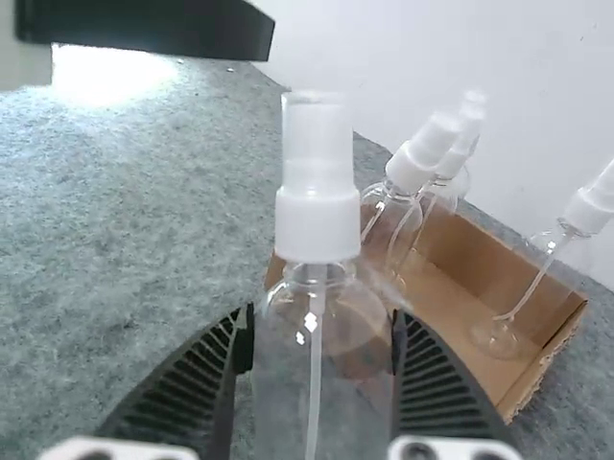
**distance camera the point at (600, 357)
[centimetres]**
31 centimetres

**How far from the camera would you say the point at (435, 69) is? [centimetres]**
49 centimetres

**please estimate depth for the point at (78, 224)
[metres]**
0.28 metres

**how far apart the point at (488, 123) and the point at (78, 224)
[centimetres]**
40 centimetres

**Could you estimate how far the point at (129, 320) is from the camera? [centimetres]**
24 centimetres

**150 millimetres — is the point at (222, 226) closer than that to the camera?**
no

